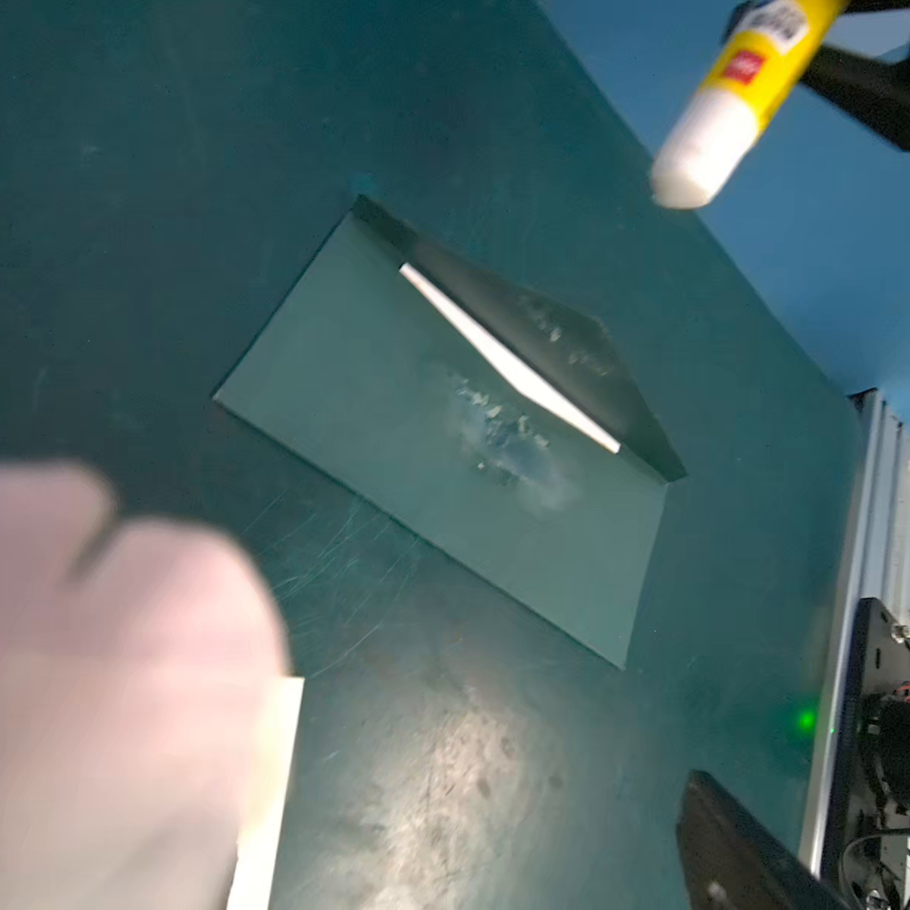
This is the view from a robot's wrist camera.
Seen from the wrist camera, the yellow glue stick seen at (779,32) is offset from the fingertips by 101 mm to the right.
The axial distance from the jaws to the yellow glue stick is 142 mm.
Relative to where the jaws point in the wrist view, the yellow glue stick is 136 mm up.
